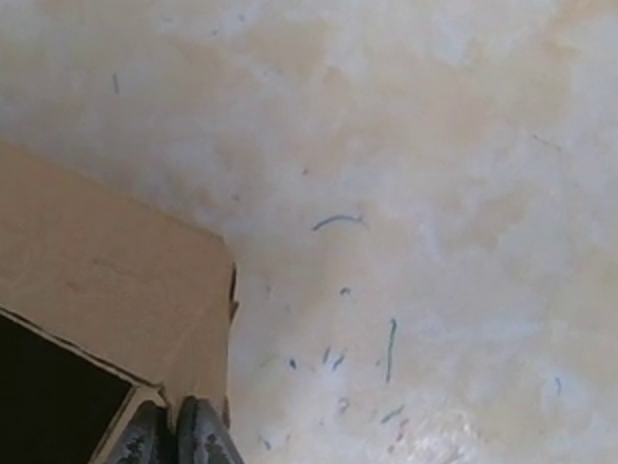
point (593,285) camera range: 0.350 metres
viewer distance to point (557,165): 0.351 metres
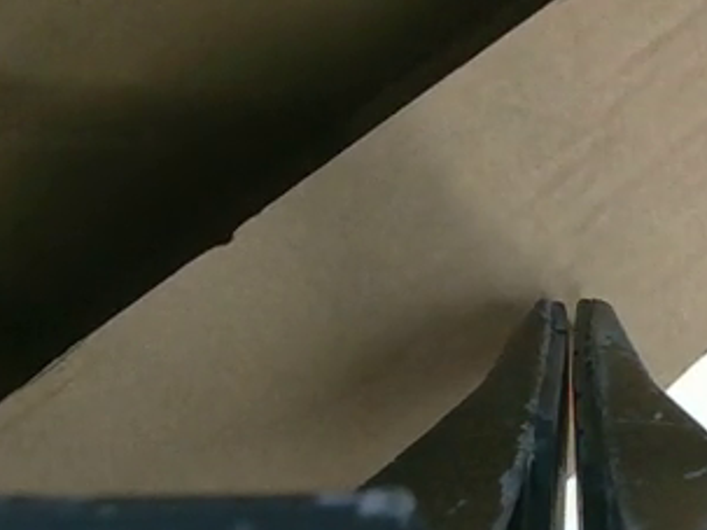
point (488,435) camera range: 0.095 metres
viewer distance to point (379,190): 0.147 metres
